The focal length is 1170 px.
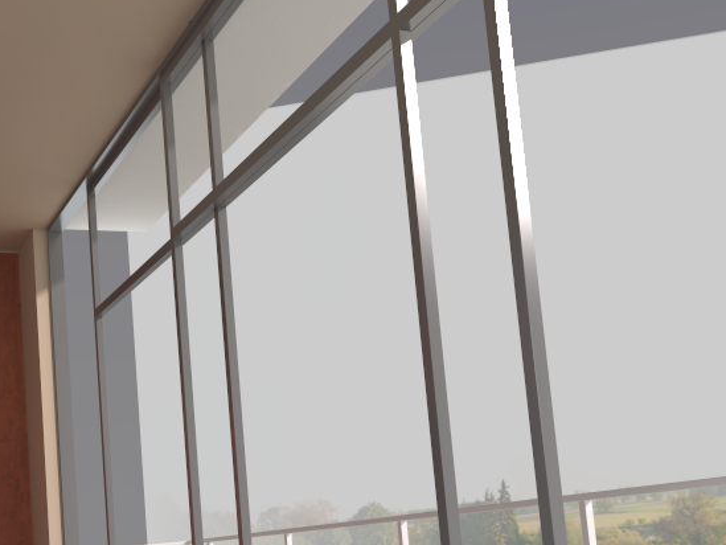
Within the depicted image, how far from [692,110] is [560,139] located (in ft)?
8.93

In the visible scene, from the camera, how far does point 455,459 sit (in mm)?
23682

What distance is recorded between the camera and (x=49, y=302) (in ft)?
25.1

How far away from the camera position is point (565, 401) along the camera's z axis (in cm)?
2333

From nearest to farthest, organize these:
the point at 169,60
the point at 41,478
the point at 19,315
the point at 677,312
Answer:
the point at 169,60, the point at 41,478, the point at 19,315, the point at 677,312

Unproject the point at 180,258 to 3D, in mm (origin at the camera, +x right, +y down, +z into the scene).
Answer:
(-794, -57, 5197)

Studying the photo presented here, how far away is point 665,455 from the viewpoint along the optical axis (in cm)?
2264

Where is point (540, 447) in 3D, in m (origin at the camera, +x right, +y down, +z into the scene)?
(0.41, 0.40, 2.67)

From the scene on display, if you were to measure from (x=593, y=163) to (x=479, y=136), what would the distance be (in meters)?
2.47

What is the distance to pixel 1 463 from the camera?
7.84 meters

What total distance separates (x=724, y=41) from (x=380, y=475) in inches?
445

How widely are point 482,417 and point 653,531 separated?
4099 millimetres

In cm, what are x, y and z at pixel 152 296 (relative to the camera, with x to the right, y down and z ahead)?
(-460, 55, 2606)

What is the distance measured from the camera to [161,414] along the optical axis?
25.5m

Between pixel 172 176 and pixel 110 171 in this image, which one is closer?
pixel 172 176

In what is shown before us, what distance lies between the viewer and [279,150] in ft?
13.7

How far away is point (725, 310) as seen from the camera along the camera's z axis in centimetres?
2289

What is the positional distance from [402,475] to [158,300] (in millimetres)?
6708

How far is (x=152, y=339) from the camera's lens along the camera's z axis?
25.9 metres

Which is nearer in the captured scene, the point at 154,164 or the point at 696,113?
the point at 154,164

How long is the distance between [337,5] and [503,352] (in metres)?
19.4

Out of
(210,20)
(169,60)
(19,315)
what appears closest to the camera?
(210,20)

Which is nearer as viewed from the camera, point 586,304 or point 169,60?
point 169,60
